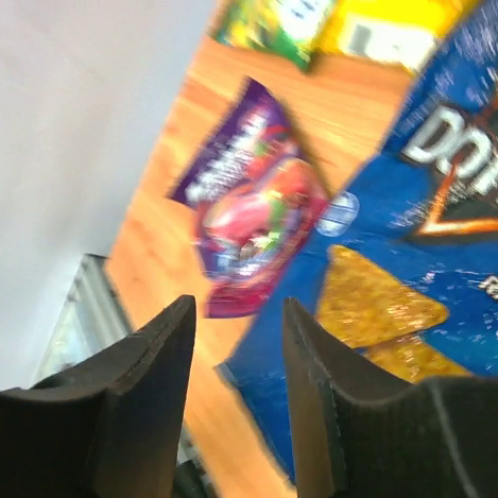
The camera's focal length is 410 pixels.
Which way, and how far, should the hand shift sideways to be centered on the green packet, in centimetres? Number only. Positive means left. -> -2.7
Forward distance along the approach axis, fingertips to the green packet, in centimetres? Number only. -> 26.4
